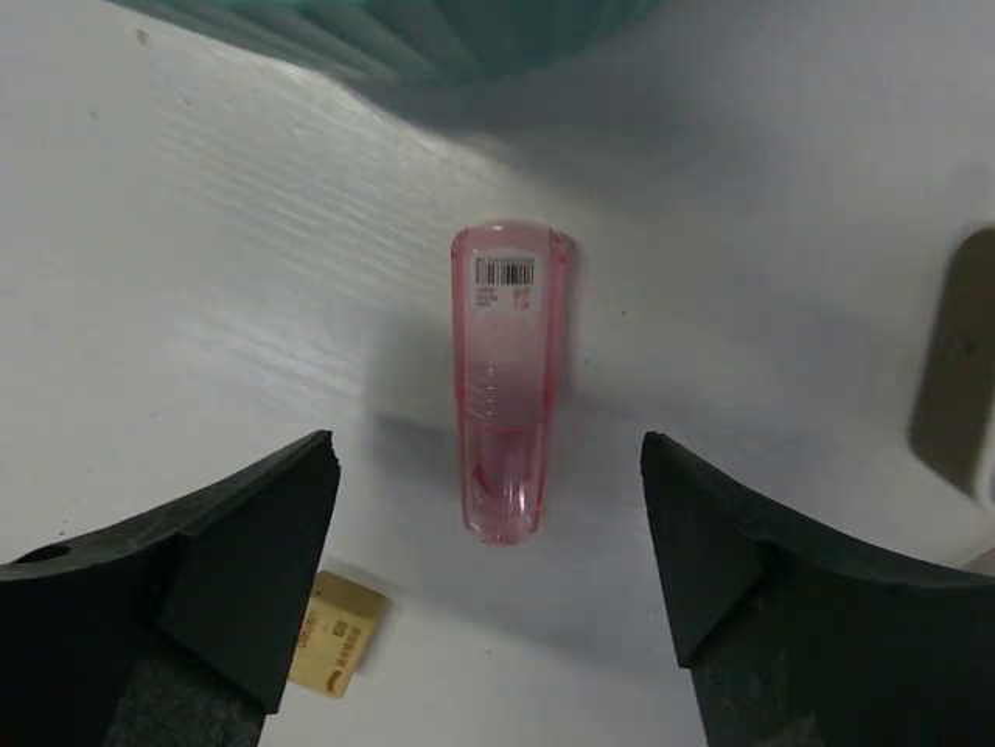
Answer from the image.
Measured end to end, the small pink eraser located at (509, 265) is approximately 8 cm.
